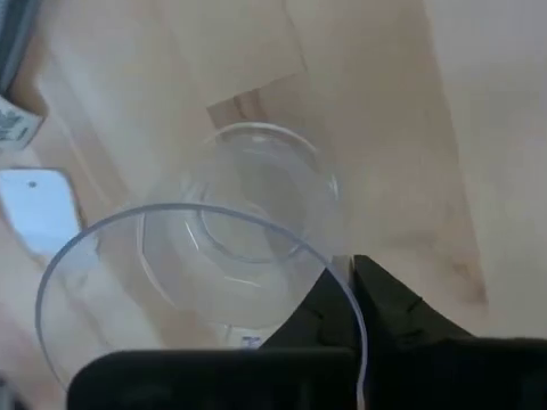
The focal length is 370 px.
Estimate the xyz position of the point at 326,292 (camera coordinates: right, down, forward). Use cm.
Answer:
(1.2, 1.9, 7.9)

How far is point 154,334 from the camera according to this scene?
0.704 ft

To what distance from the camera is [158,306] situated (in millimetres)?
206

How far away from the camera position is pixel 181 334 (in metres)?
0.210

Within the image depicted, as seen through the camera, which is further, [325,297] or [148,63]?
[148,63]

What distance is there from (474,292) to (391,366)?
0.378ft

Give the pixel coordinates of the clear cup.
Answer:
[250,216]

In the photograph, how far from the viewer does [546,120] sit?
12.1cm

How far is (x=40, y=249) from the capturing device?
20.4 cm

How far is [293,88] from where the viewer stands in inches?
5.41

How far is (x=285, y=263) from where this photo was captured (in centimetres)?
16.7

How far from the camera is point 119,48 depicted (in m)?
0.147

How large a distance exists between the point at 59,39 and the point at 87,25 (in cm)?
1.4

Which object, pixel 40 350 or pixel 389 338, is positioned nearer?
pixel 389 338

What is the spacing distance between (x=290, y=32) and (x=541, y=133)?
0.317 ft

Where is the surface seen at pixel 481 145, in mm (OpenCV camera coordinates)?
(77, -22, 129)

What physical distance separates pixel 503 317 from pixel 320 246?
0.294ft
